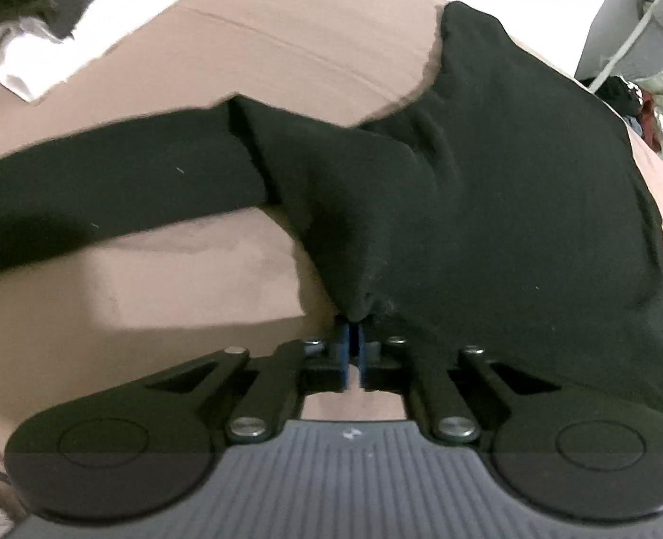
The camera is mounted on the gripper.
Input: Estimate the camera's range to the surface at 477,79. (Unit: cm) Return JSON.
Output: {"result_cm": 25.1}
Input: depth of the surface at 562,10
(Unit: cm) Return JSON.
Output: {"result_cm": 49.3}
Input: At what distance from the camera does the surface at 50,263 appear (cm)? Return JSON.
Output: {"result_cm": 14.0}
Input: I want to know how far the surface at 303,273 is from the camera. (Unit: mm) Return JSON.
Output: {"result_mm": 175}
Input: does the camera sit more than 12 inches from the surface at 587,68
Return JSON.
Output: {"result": true}
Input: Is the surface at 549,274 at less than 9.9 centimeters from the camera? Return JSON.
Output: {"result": false}
